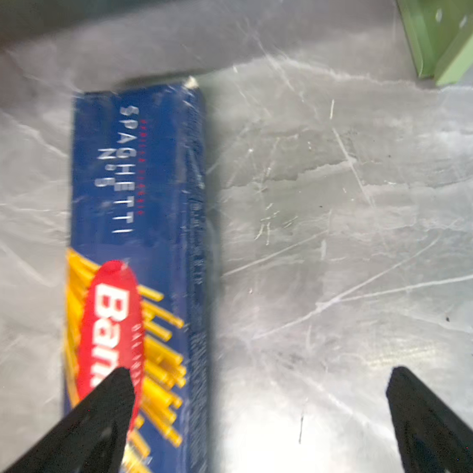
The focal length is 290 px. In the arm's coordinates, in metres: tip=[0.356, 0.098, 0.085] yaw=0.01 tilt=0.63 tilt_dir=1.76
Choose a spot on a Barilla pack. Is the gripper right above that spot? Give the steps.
Barilla pack: at (136, 321)
Going straight down, the gripper lands at: (278, 331)
Error right in the image ≈ -0.067 m
Error up in the image ≈ 0.011 m
Image right, in the arm's axes = (cos(yaw), sin(yaw)) = (cos(0.01), sin(0.01)) = (1.000, 0.010)
Image up, in the arm's axes = (-sin(yaw), cos(yaw)) = (-0.010, 1.000)
Move = error right · image right + error up · image up = -0.067 · (1.000, 0.010) + 0.011 · (-0.010, 1.000) = (-0.067, 0.010) m
New position = tip + move = (0.356, 0.098) + (-0.067, 0.010) = (0.289, 0.108) m
Length of the move = √((-0.067)² + 0.010²) = 0.068 m
Lined up (within 0.02 m)? 0.068 ≥ 0.02, so no
